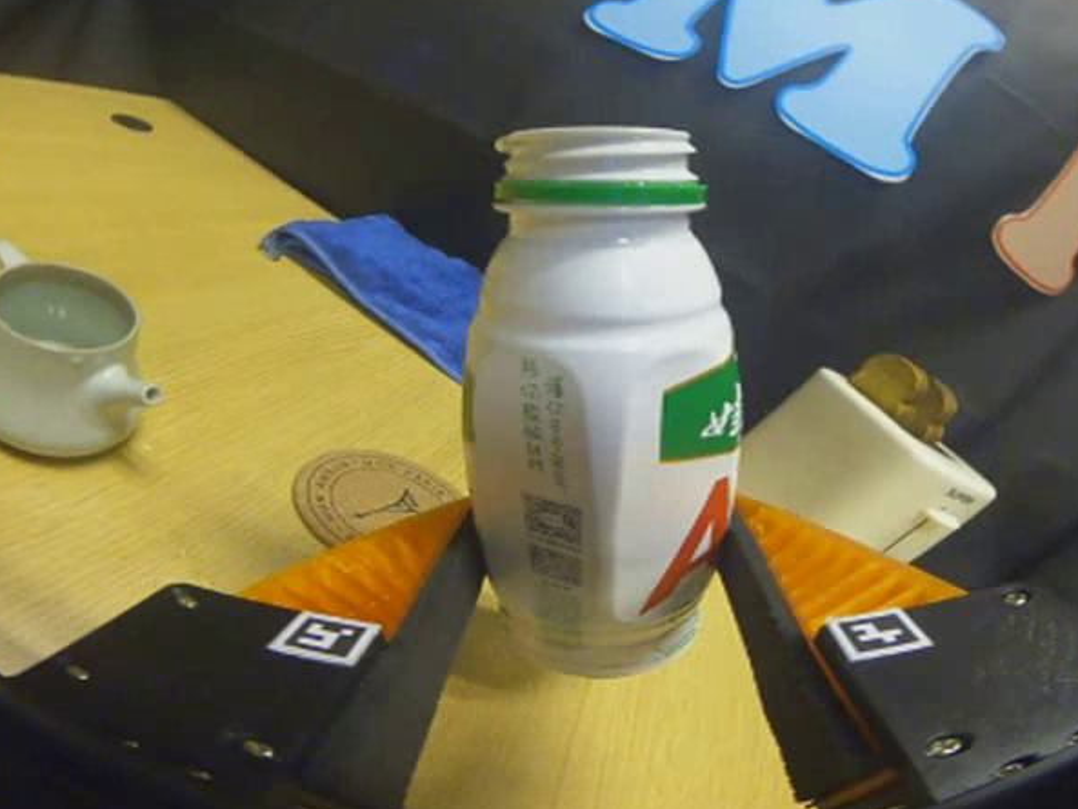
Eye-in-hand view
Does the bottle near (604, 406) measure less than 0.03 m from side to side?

No

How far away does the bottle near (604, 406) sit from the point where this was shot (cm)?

Approximately 9.8 cm

